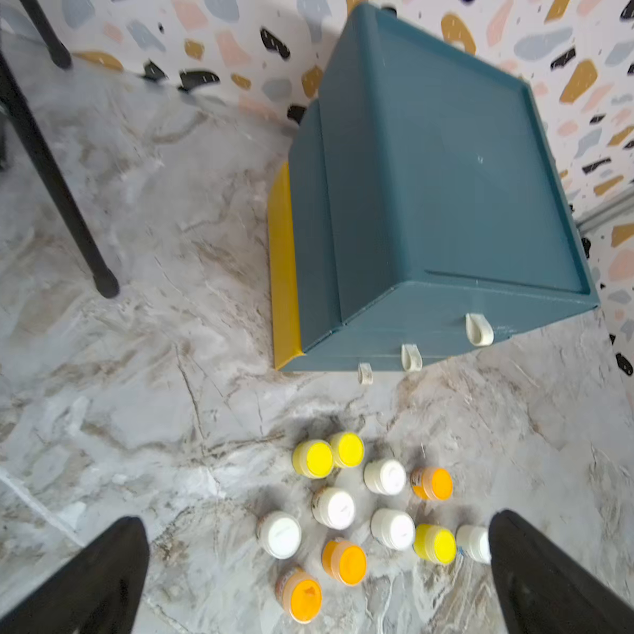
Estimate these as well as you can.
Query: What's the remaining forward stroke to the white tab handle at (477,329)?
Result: Still 16.2 centimeters.
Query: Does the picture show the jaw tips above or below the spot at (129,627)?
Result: The jaw tips appear above the spot at (129,627) in the picture.
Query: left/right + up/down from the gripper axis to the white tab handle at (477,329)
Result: Move 11.4 centimeters to the right and 2.4 centimeters down.
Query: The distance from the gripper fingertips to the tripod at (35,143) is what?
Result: 27.3 centimeters, roughly.
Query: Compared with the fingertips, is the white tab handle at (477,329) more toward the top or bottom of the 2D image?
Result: The white tab handle at (477,329) is nearer the top of the 2D image than the fingertips.
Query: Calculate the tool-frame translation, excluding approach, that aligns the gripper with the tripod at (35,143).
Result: The in-plane displacement from the gripper axis to the tripod at (35,143) amounts to 17.8 centimeters to the left and 8.6 centimeters up.
